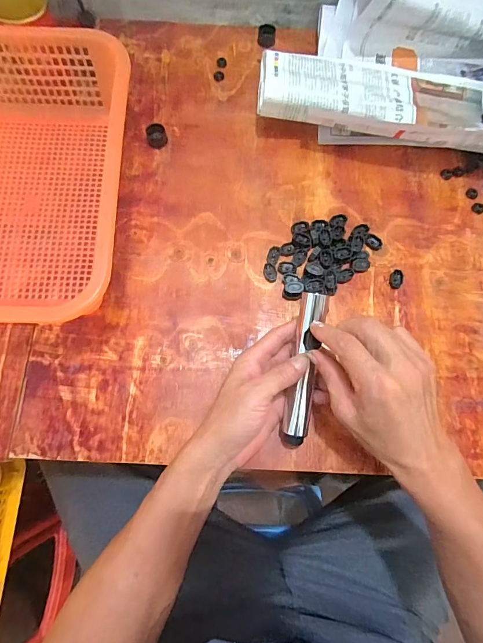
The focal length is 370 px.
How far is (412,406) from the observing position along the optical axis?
0.923 ft

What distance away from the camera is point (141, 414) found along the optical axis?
388 millimetres

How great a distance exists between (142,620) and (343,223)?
17.53 inches

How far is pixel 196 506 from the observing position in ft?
1.085

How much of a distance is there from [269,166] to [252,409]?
315 millimetres

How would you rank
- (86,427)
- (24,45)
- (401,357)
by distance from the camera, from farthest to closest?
1. (24,45)
2. (86,427)
3. (401,357)

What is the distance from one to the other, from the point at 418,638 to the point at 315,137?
633 millimetres

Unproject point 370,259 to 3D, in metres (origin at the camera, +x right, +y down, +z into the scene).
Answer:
(0.155, -0.074, 0.442)

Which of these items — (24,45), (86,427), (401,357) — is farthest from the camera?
(24,45)

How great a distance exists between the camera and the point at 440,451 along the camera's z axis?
0.985 ft

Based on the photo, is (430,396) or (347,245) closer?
(430,396)

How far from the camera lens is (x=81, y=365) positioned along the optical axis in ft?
1.314

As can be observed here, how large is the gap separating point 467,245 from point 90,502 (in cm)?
59.6

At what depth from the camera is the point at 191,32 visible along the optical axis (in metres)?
0.526

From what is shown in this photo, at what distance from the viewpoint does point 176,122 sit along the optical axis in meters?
0.486

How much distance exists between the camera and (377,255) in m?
0.445

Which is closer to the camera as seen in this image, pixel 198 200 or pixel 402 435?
pixel 402 435

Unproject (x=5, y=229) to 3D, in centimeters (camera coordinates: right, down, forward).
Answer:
(-27.6, -10.7, 43.1)

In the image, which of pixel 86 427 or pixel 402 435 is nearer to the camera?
pixel 402 435

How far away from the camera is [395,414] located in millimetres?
278

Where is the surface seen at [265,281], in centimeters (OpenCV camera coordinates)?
(2.8, -4.6, 43.0)

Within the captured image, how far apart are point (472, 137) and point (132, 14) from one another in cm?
48.7

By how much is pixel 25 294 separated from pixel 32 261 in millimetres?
41
